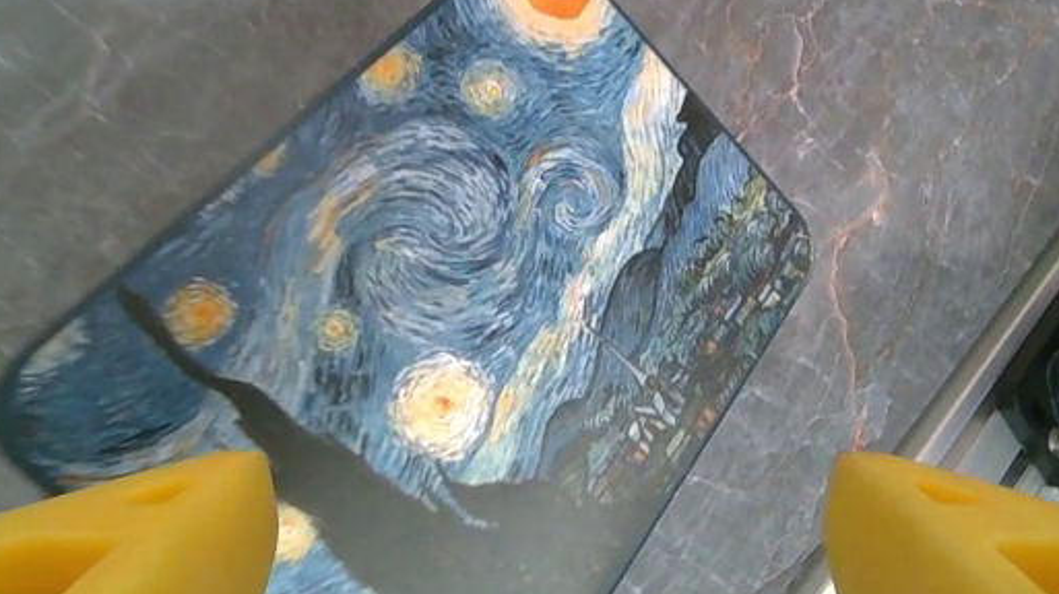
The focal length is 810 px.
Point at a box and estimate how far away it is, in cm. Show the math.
Location: (467, 229)
Edge pixels: (252, 162), (620, 580)
Size in the image = sqrt((620 - 252)^2 + (580 - 162)^2) = 557 px
True size: about 12.6 cm
Depth = focal length * true size / size in the image = 810 * 12.6 / 557 = 18.3 cm
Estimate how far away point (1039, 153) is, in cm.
41.8
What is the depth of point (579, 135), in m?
0.210
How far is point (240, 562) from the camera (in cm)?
8.5
